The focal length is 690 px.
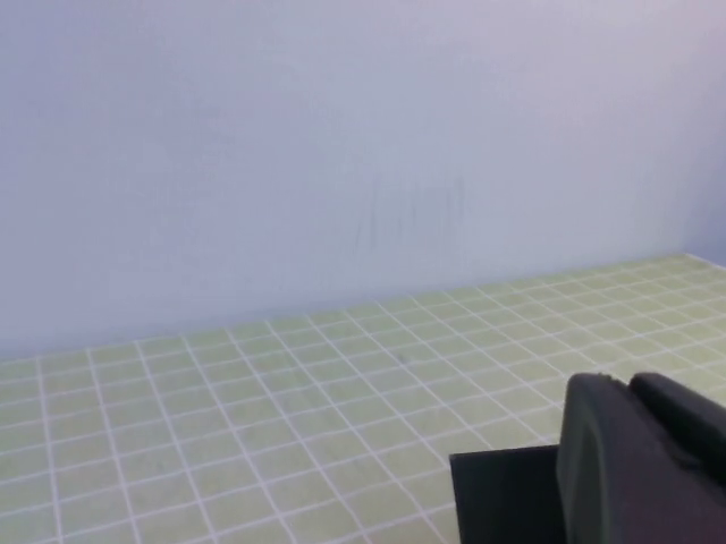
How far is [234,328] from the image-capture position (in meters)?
0.782

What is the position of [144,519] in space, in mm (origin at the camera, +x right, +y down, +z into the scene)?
(-152, 164, 490)

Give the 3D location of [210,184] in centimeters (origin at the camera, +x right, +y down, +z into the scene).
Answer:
(-15.4, -10.7, 71.5)

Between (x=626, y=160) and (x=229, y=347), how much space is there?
593 mm

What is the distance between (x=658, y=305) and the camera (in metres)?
0.871

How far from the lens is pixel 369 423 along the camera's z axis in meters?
0.612

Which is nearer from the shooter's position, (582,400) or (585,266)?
(582,400)

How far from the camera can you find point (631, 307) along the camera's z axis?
2.829 ft

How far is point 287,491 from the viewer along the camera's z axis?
20.58 inches

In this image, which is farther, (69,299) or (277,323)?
(277,323)

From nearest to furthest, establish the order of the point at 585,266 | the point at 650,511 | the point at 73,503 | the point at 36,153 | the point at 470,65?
1. the point at 650,511
2. the point at 73,503
3. the point at 36,153
4. the point at 470,65
5. the point at 585,266

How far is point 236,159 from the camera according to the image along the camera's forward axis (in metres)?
0.716

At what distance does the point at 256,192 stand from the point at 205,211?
5.8 centimetres

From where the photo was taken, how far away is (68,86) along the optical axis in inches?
24.59

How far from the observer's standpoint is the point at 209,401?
0.638 meters

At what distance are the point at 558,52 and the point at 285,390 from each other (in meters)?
0.519

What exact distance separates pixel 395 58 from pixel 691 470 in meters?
0.718

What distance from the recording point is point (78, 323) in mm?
715

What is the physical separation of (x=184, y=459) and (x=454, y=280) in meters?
0.460

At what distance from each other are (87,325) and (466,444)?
0.407 m

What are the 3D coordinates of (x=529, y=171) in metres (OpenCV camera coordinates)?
(0.217, -0.149, 0.884)

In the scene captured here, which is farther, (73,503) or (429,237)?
(429,237)

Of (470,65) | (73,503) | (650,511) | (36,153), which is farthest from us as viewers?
(470,65)
